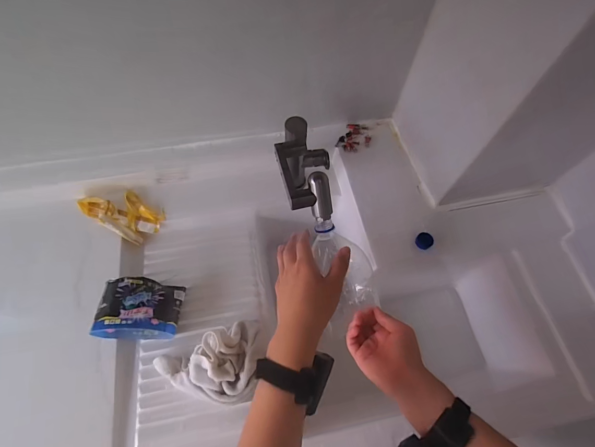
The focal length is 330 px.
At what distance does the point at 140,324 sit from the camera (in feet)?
1.692

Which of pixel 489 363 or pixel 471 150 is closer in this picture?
pixel 471 150

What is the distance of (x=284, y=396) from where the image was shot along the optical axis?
0.344 meters

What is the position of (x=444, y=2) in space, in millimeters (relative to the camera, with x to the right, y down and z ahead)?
(220, -331, 491)

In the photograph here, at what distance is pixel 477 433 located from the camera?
1.227ft

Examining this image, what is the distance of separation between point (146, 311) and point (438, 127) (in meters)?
0.583

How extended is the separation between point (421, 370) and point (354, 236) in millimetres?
271

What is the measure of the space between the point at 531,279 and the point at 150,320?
67.2 cm

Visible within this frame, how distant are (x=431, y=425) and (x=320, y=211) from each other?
0.305 m

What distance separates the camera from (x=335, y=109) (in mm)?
715

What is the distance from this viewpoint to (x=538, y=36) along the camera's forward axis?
1.193 ft

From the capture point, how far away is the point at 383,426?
1.674 feet

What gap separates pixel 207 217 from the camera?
0.672m

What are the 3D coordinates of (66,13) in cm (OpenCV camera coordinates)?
(-35.5, -32.2, 50.4)

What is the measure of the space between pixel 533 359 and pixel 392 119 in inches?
20.98

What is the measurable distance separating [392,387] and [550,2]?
1.586 ft

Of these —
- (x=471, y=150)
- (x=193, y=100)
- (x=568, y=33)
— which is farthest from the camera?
(x=193, y=100)

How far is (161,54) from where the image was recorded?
0.593m

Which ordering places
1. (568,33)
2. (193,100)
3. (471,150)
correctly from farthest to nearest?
(193,100) → (471,150) → (568,33)

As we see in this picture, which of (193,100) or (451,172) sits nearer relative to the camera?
(451,172)

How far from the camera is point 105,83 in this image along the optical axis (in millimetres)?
580

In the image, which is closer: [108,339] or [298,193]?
[298,193]

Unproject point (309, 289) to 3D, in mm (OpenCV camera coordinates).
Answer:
(14, 81, 403)
